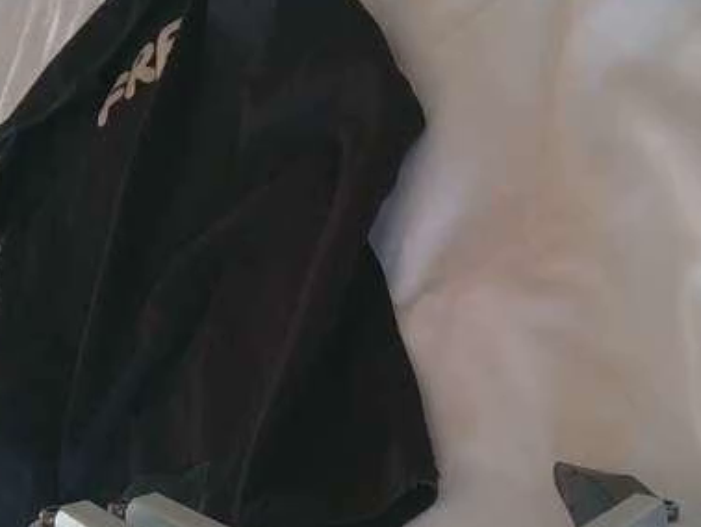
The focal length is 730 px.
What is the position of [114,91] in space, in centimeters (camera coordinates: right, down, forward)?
(-19.3, -14.0, 60.2)

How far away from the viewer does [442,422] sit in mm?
257

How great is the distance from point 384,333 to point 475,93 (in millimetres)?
109

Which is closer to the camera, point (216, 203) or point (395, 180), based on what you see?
point (395, 180)

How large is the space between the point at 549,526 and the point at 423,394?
0.235 feet

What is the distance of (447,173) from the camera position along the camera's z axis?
30.7 cm

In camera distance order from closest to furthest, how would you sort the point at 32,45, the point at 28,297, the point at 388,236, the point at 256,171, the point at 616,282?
1. the point at 616,282
2. the point at 388,236
3. the point at 256,171
4. the point at 28,297
5. the point at 32,45

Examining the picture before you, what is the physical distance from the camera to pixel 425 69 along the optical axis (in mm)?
343

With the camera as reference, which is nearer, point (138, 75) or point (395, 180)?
point (395, 180)

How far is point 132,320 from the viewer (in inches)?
16.74

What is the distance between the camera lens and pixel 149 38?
595mm

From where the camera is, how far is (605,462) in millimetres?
210

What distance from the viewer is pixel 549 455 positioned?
0.732 feet

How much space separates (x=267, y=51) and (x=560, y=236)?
0.214 metres

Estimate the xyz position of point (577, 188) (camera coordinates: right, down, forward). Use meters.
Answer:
(0.080, -0.026, 0.258)

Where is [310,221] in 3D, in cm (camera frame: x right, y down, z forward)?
(-1.9, -1.9, 34.6)

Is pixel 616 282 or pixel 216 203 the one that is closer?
pixel 616 282

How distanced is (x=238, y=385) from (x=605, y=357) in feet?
0.601

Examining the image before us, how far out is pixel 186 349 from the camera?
1.279ft

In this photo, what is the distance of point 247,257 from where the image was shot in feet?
1.220

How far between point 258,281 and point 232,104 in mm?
128

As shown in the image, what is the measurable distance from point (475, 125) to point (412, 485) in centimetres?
14.9

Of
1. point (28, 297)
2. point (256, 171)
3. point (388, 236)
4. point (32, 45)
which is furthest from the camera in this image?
point (32, 45)
